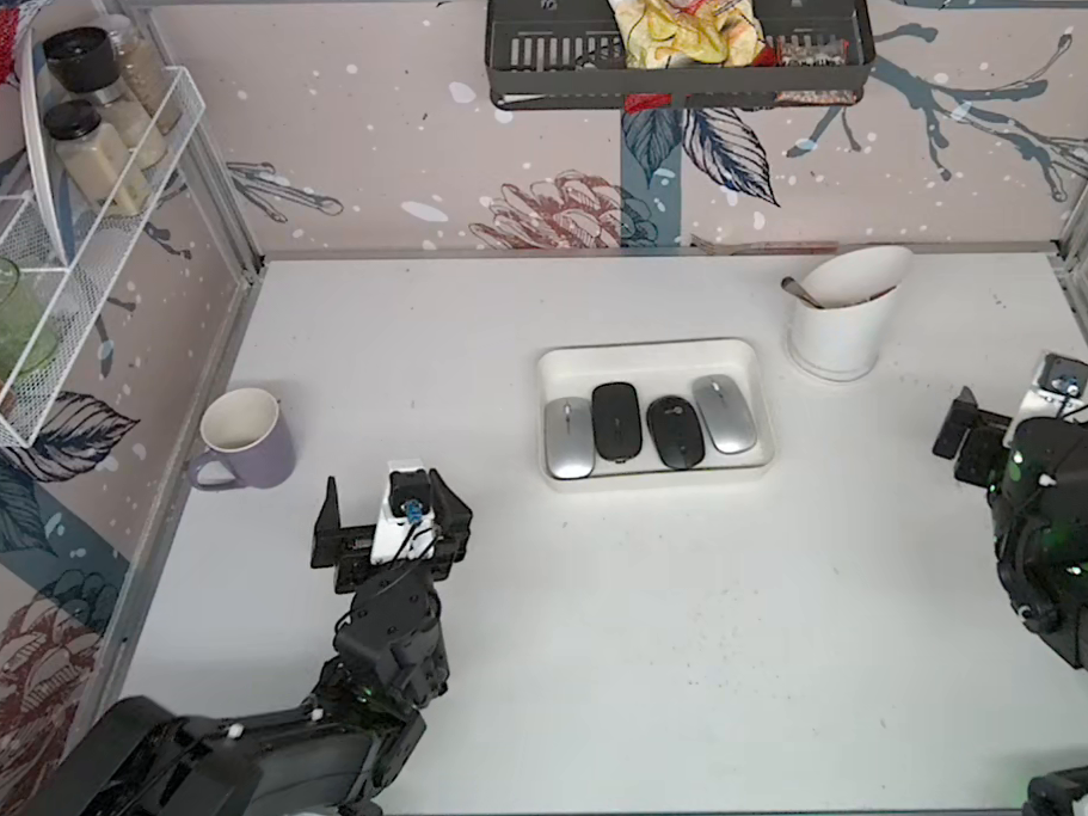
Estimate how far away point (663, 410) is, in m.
1.023
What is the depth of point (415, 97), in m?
1.086
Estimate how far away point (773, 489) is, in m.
0.992
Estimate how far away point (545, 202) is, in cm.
122.5
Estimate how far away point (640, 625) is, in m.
0.895
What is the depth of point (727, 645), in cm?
87.3
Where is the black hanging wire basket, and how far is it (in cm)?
(552, 45), 95.0 cm
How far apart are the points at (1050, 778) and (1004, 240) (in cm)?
78.1
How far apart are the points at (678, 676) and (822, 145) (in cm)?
69.8
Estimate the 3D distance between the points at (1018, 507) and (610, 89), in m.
0.563
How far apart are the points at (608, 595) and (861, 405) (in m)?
0.402
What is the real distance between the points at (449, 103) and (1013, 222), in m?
0.805
